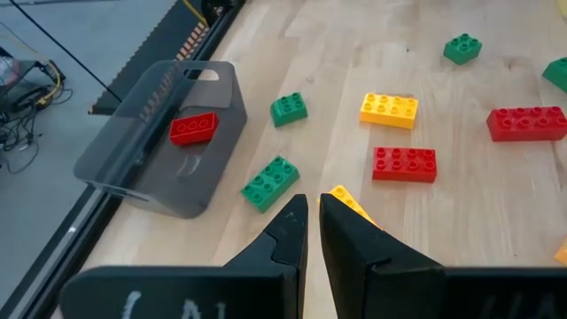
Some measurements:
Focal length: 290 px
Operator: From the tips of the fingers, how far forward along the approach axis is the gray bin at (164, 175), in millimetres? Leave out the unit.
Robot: 260
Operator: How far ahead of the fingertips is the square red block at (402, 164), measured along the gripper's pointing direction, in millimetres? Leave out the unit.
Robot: 190
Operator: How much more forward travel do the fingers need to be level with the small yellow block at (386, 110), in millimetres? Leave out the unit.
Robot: 252
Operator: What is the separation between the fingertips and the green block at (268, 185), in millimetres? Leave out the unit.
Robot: 214
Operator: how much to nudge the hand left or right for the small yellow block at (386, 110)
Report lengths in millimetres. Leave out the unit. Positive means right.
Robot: 111
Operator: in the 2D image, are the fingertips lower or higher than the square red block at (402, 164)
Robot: lower
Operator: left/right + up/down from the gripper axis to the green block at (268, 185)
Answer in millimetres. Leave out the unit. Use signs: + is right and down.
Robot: (-30, 79)
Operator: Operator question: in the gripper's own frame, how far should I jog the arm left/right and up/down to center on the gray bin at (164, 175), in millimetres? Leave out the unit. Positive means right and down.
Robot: (-175, 94)
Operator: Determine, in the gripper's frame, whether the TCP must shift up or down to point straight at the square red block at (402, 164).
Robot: down
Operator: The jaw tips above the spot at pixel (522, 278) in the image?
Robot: yes
